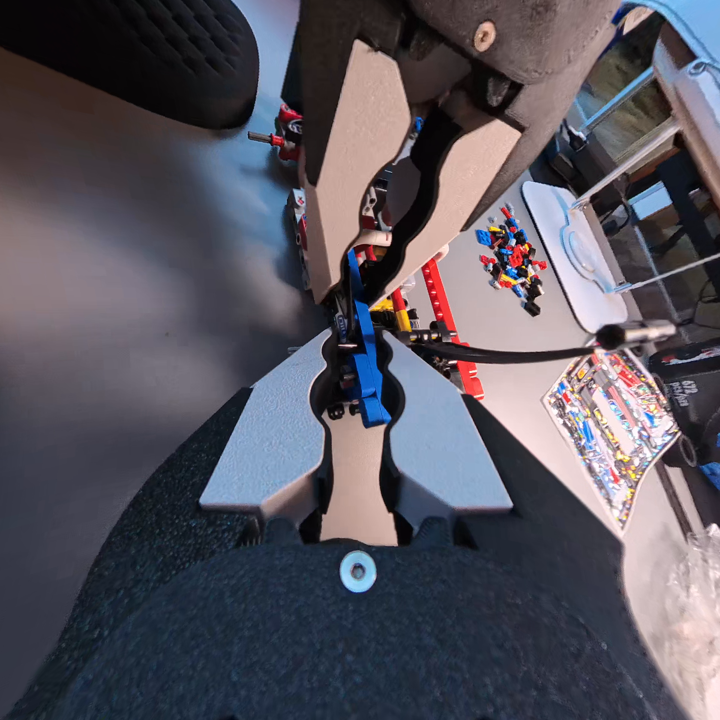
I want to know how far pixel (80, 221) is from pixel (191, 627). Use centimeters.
19.6 centimeters.
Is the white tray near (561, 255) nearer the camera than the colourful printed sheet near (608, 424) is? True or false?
False.
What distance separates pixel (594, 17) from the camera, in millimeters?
88 millimeters.
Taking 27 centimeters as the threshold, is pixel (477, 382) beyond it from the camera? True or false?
False.
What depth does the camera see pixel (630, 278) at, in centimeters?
250.3 centimeters.
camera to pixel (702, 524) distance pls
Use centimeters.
39.9 centimeters.
